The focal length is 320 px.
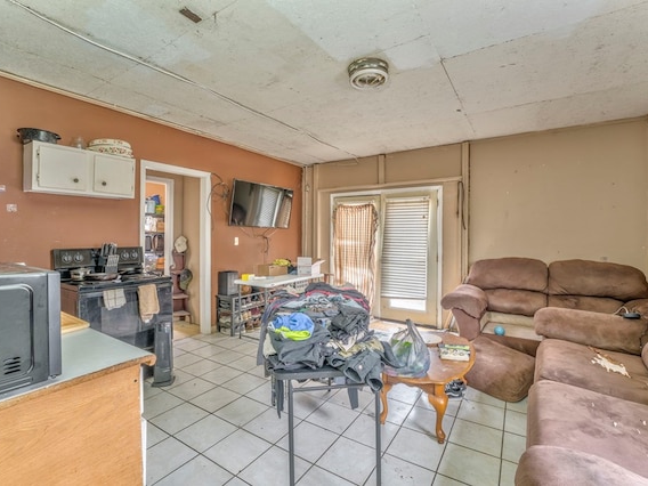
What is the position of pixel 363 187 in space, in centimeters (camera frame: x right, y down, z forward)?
(62, -87, 493)

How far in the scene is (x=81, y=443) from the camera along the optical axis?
106 cm

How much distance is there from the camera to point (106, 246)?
2.97m

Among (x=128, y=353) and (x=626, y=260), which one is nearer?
(x=128, y=353)

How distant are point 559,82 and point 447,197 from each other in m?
1.93

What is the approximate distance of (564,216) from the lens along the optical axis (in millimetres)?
3586

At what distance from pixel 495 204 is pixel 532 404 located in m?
2.85

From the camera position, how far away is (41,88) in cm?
265

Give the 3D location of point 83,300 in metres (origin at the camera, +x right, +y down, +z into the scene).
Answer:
(-1.82, 0.44, 2.44)

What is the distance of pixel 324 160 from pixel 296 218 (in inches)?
43.5

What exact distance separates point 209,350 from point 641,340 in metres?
3.82

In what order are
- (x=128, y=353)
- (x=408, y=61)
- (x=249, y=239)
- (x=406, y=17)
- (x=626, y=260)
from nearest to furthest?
1. (x=128, y=353)
2. (x=406, y=17)
3. (x=408, y=61)
4. (x=626, y=260)
5. (x=249, y=239)

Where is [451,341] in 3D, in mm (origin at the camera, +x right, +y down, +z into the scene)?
(1013, 784, 2504)

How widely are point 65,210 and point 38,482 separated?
251cm

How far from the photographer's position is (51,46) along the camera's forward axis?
2.12 m

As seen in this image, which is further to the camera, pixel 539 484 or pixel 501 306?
pixel 501 306

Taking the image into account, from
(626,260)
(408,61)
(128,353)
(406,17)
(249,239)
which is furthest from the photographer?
(249,239)

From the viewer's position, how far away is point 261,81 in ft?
8.37

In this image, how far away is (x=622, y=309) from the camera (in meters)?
2.78

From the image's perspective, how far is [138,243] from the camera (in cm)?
333

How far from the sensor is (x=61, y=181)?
2580 mm

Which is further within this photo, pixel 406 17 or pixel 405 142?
pixel 405 142

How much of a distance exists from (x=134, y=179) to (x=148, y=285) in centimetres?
106
